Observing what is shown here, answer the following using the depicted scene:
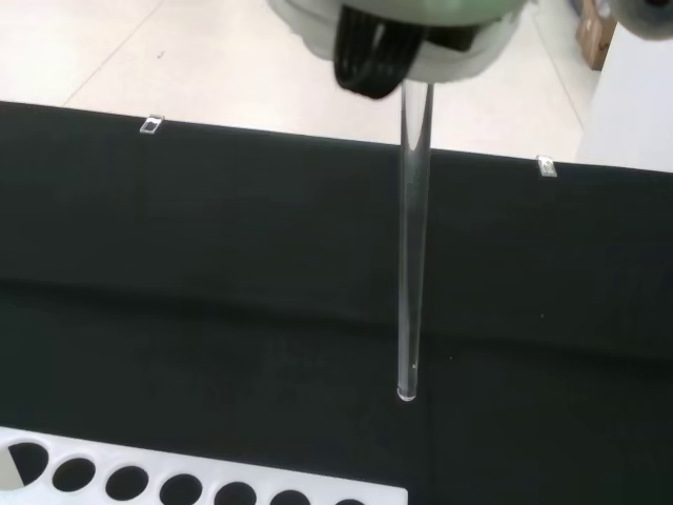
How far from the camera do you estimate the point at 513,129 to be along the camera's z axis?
258.7 centimetres

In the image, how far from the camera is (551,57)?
3236 millimetres

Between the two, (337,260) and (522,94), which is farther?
(522,94)

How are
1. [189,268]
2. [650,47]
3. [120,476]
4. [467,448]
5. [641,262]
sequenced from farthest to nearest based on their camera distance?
[650,47]
[641,262]
[189,268]
[467,448]
[120,476]

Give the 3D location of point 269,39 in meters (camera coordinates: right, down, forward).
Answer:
(-0.329, -1.009, 3.040)

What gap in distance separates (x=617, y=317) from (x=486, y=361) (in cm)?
15.0

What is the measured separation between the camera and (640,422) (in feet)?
1.65

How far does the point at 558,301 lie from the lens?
1.999 feet

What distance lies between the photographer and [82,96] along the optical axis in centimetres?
244.8

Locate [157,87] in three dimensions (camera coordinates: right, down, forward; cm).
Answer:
(-71.8, -65.4, 254.8)

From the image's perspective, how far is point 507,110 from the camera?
272.2 cm

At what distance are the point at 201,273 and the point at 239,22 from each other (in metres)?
2.84

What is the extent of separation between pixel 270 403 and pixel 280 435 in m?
0.03

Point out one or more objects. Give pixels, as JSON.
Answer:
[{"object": "clear glass rod", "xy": [412, 242]}]

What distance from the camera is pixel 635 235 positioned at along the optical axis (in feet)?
2.32

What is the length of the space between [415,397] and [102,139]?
507 mm

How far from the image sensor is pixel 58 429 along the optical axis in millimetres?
455

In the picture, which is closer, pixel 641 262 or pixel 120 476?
pixel 120 476
